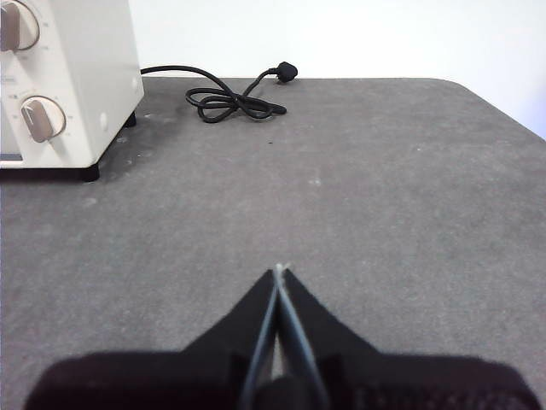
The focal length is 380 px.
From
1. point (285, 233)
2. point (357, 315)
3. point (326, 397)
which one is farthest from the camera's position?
point (285, 233)

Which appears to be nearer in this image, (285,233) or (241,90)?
(285,233)

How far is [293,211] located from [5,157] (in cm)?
27.5

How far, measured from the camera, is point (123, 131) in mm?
511

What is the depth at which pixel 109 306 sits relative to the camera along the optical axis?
267mm

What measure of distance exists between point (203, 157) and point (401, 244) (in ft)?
0.818

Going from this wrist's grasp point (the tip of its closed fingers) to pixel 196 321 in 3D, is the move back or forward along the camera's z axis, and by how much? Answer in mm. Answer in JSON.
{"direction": "forward", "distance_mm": 125}

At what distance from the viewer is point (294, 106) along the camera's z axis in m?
0.613

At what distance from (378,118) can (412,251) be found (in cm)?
30.8

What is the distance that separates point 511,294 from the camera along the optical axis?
29.0 centimetres

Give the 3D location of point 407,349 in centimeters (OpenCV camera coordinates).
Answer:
(8.1, 9.3, 24.6)

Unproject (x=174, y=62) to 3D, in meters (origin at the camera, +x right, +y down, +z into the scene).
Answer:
(-0.196, -0.262, 0.717)

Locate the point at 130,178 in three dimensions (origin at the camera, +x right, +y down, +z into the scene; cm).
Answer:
(-15.9, -2.7, 41.1)

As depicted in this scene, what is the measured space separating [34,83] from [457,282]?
1.238 feet

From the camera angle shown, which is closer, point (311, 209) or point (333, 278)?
point (333, 278)

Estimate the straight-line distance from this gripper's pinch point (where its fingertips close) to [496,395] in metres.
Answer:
0.086

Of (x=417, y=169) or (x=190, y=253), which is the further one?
(x=417, y=169)

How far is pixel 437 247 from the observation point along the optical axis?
13.09 inches

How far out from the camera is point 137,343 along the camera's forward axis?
24.3 centimetres

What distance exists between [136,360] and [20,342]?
24.1 centimetres

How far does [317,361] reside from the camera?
73 millimetres

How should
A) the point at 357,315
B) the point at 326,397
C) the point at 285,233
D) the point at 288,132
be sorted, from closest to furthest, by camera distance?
the point at 326,397
the point at 357,315
the point at 285,233
the point at 288,132

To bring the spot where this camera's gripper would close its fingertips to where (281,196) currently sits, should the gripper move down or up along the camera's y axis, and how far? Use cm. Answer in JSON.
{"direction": "up", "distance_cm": 3.4}

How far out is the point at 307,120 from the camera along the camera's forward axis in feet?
1.859

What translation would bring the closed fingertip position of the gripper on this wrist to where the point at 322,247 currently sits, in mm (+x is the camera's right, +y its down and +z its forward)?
(37, 11, 194)

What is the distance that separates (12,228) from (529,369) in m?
0.405

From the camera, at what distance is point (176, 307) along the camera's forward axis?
10.57 inches
